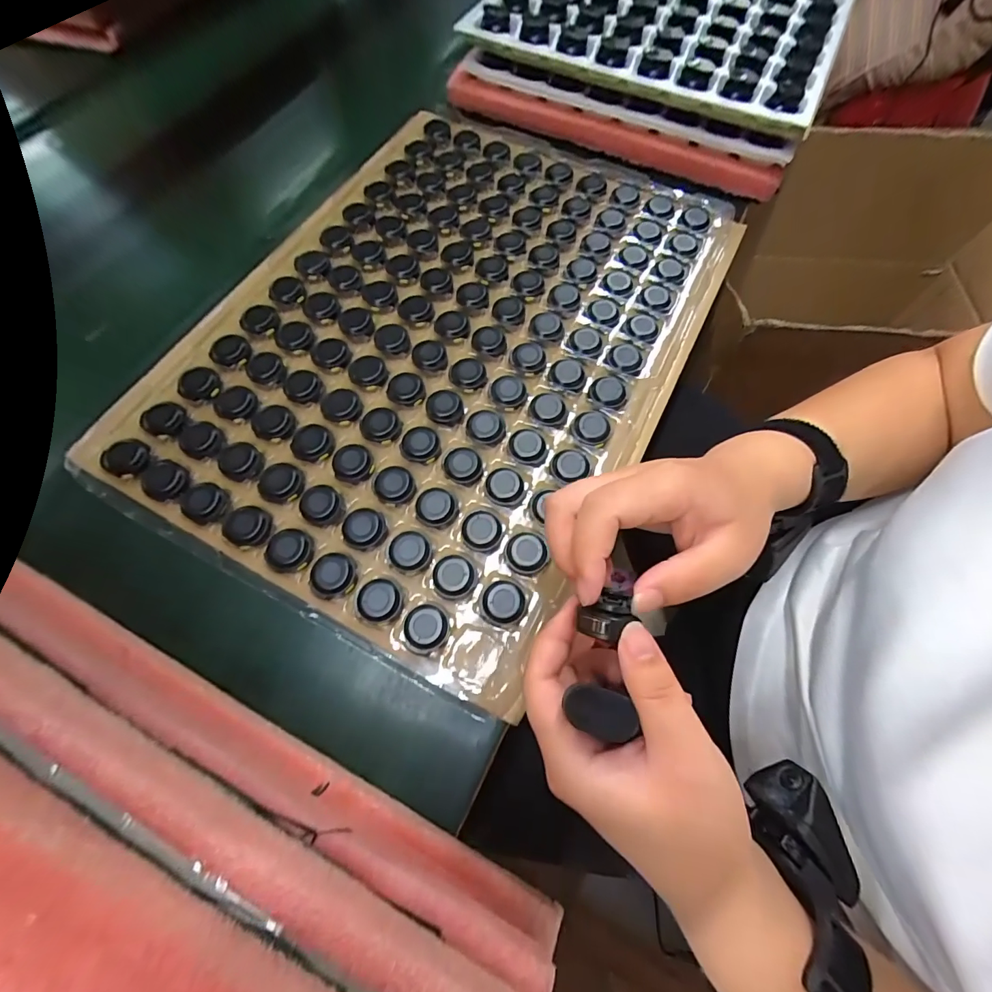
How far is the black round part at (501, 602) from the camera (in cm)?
28.0
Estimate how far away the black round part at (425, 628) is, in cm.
27.4
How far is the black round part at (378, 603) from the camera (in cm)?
27.9
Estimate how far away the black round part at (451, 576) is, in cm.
28.5
